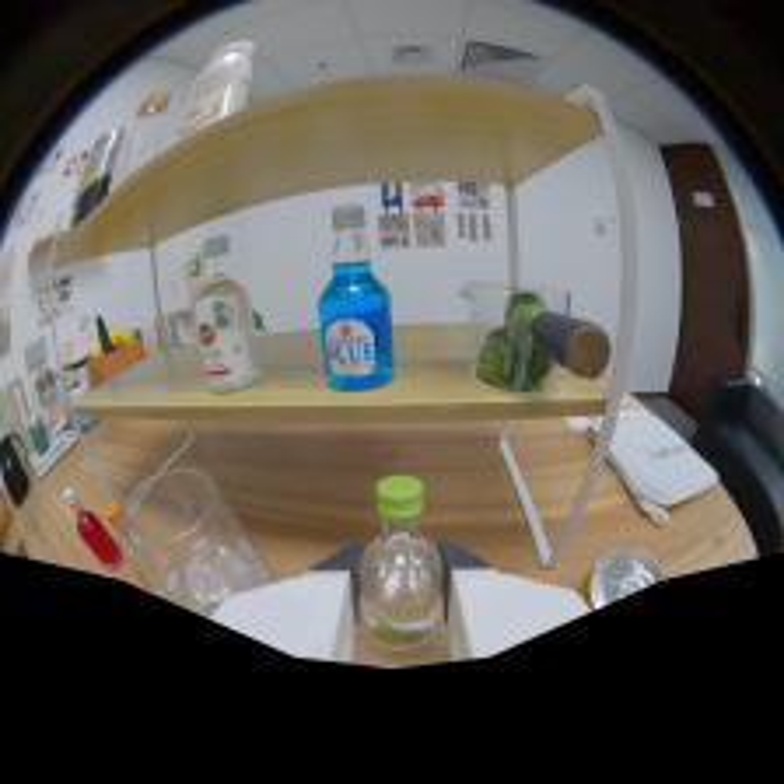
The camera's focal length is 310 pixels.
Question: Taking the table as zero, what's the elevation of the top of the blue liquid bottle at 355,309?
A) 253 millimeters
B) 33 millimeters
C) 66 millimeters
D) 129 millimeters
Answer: A) 253 millimeters

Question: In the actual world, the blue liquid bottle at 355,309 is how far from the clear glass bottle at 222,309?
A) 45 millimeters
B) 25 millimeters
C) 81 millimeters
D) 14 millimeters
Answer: C) 81 millimeters

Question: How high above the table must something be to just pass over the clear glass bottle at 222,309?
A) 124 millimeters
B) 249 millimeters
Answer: B) 249 millimeters

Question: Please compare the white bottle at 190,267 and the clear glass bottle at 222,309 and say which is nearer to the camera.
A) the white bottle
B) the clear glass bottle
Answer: B) the clear glass bottle

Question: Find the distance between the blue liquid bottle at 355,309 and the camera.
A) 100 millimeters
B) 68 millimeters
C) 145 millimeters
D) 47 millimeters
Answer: C) 145 millimeters

